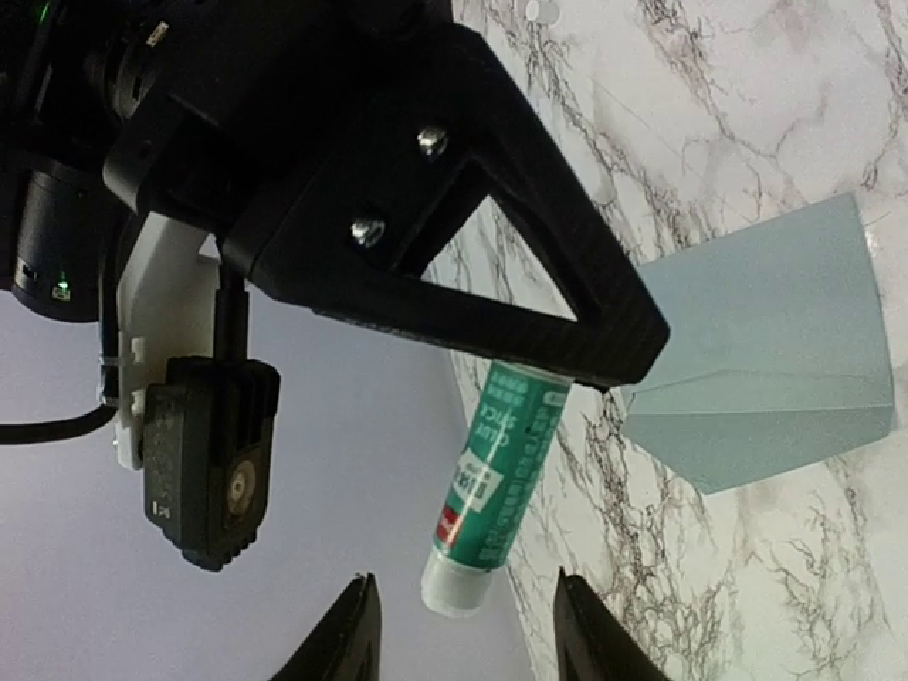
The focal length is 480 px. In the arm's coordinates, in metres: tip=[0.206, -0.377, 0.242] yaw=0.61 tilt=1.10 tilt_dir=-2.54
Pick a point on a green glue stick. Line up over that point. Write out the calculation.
Green glue stick: pixel (521, 403)
Where the gripper would land: (864, 362)
Gap right in the image: about -0.014 m
Gap up in the image: about 0.036 m, after correcting for the viewing angle (in raw pixels, the point is below the landing spot)
Image right, in the arm's axes = (cos(yaw), sin(yaw)) = (cos(0.61), sin(0.61)) = (0.820, 0.573)
Image up, in the arm's axes = (-sin(yaw), cos(yaw)) = (-0.573, 0.820)
Move = gap right * image right + gap up * image up = -0.014 * (0.820, 0.573) + 0.036 * (-0.573, 0.820) = (-0.032, 0.021) m
Target = tip + move = (0.206, -0.377) + (-0.032, 0.021) = (0.174, -0.356) m
Distance to move = sqrt((-0.032)^2 + 0.021^2) = 0.038 m
Already lined up (within 0.02 m)? 0.038 >= 0.02, so no
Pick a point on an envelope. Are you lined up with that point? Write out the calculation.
Envelope: pixel (771, 379)
Where the gripper would land: (864, 362)
Gap right in the image: about -0.054 m
Gap up in the image: about -0.033 m
Image right, in the arm's axes = (cos(yaw), sin(yaw)) = (cos(0.61), sin(0.61)) = (0.820, 0.573)
Image up, in the arm's axes = (-sin(yaw), cos(yaw)) = (-0.573, 0.820)
Move = gap right * image right + gap up * image up = -0.054 * (0.820, 0.573) + (-0.033) * (-0.573, 0.820) = (-0.025, -0.058) m
Target = tip + move = (0.206, -0.377) + (-0.025, -0.058) = (0.181, -0.435) m
Distance to move = sqrt((-0.025)^2 + (-0.058)^2) = 0.063 m
Lined up (within 0.02 m)? 0.063 >= 0.02, so no
